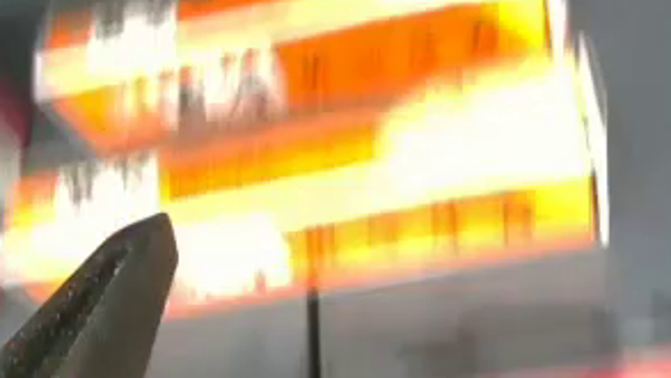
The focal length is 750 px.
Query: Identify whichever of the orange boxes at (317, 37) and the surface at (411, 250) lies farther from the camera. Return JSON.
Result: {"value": "orange boxes at (317, 37)"}
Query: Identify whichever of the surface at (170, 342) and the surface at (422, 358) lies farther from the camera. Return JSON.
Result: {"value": "surface at (170, 342)"}
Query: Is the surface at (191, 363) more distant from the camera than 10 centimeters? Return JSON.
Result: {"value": true}
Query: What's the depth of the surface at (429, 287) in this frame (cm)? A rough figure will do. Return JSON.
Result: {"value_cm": 24}
